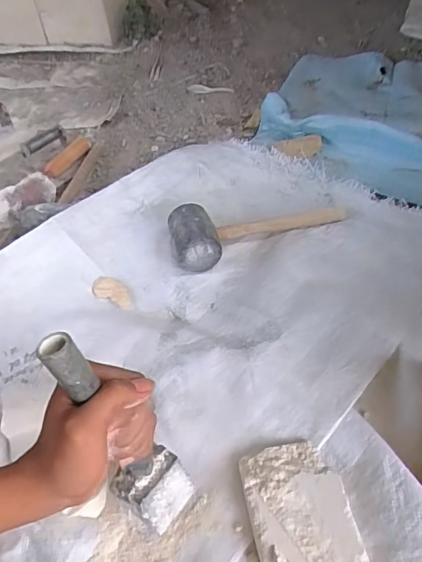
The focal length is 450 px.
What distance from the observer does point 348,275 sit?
2.182 ft

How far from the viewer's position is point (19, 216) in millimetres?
795

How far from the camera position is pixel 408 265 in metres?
0.667

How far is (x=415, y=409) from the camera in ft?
1.684

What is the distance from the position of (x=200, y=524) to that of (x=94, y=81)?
1.125 meters

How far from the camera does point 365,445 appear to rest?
1.596ft

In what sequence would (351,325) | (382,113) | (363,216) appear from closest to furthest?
(351,325) → (363,216) → (382,113)

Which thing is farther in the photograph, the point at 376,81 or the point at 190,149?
the point at 376,81

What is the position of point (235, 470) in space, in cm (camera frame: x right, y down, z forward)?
(2.7, 20.6, 48.8)

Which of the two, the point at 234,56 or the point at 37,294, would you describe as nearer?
the point at 37,294

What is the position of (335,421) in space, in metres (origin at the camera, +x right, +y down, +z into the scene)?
(0.140, 0.159, 0.508)

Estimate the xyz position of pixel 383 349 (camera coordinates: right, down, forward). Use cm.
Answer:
(22.0, 8.8, 57.3)

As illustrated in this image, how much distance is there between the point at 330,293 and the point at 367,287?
5.5cm

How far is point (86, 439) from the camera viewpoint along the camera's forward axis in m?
0.281

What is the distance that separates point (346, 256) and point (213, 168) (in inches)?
11.84

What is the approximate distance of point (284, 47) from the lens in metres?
1.274

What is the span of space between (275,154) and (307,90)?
1.136 feet

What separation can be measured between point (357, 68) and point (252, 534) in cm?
106.1

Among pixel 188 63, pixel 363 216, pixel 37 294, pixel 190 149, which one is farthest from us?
pixel 188 63

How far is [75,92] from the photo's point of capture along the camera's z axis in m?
1.153

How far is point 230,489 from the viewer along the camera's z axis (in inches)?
18.87

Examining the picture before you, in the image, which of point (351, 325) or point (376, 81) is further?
point (376, 81)

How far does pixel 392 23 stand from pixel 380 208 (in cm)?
86.0
